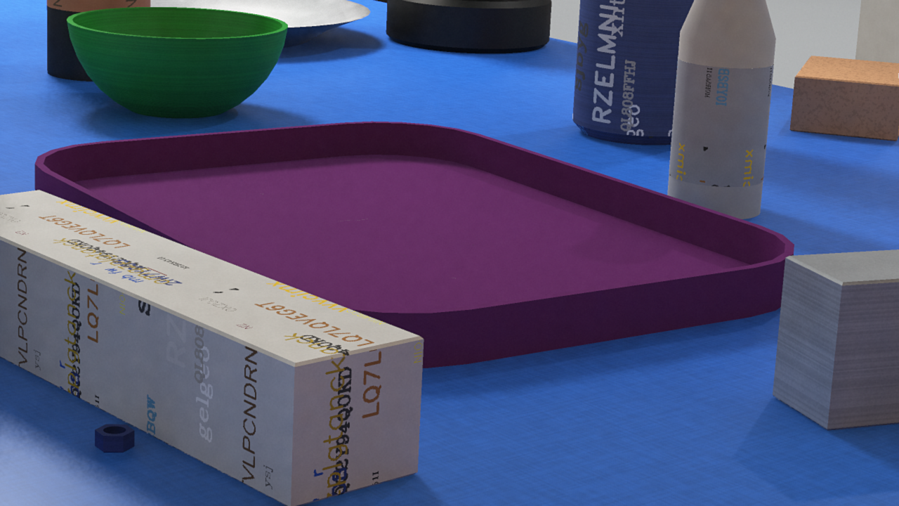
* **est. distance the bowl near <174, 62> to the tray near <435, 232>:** 247 millimeters.
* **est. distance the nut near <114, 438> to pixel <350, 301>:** 163 millimeters.
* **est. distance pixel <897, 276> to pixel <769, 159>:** 406 millimeters.
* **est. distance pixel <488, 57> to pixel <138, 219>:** 578 millimeters.
